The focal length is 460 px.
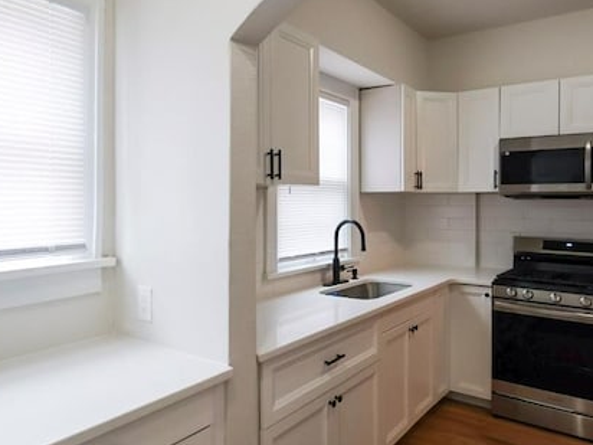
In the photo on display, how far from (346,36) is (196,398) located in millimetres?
2101

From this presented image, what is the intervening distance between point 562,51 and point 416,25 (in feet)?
3.50

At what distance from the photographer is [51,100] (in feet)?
5.91

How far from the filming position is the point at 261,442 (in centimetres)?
177

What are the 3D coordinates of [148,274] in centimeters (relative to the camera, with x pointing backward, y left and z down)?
(-188, 56, 19)

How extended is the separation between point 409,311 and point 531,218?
4.49ft

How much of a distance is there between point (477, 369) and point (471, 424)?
1.12 ft

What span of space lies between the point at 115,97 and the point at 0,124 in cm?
42

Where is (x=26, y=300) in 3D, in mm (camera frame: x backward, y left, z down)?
(-1749, 921, 262)

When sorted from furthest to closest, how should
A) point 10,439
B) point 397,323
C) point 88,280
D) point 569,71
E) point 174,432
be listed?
point 569,71, point 397,323, point 88,280, point 174,432, point 10,439

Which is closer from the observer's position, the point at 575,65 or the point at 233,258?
the point at 233,258

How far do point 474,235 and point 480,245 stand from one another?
0.09m

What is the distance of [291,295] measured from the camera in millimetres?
2718

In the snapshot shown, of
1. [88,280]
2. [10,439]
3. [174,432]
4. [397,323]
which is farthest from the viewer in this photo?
[397,323]

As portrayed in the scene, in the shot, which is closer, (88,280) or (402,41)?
(88,280)

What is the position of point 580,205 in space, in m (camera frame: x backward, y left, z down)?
(-3.10, -2.02, -0.12)

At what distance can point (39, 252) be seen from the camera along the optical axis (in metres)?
1.81

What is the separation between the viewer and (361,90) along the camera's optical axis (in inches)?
133

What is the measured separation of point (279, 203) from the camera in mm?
2828

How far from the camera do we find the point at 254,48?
166 cm

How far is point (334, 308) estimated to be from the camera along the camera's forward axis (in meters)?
2.36

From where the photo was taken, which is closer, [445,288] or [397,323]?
[397,323]

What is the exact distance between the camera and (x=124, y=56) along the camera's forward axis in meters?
1.91
